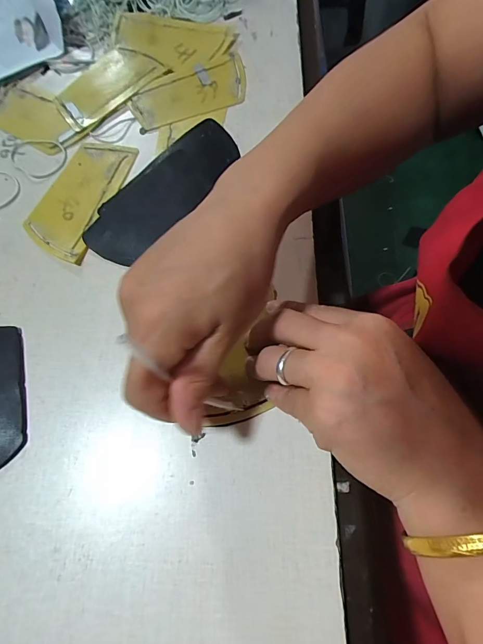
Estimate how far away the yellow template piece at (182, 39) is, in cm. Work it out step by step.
Opposite edges: (115, 29), (232, 46)
Real span ≈ 12.3 cm
Span in the image = √((232 - 115)² + (46 - 29)²) = 118 px
Focal length ≈ 360 px
Depth = focal length · real span / span in the image = 360 · 12.3 / 118 = 37.5 cm
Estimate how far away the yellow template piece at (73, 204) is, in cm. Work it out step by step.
Opposite edges: (108, 144), (49, 253)
Real span ≈ 10.8 cm
Span in the image = √((108 - 49)² + (253 - 144)²) = 124 px
Depth = focal length · real span / span in the image = 360 · 10.8 / 124 = 31.4 cm
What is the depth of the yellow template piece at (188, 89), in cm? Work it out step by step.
Opposite edges: (137, 120), (245, 73)
Real span ≈ 11.5 cm
Span in the image = √((245 - 137)² + (120 - 73)²) = 118 px
Depth = focal length · real span / span in the image = 360 · 11.5 / 118 = 35.1 cm
